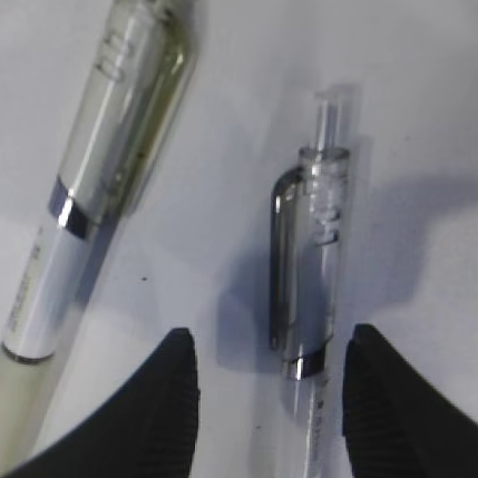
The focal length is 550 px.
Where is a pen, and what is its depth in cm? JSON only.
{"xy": [309, 193], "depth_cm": 11.3}
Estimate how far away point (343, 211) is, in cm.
12.3
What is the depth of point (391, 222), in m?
0.123
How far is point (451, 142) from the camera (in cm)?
11.8
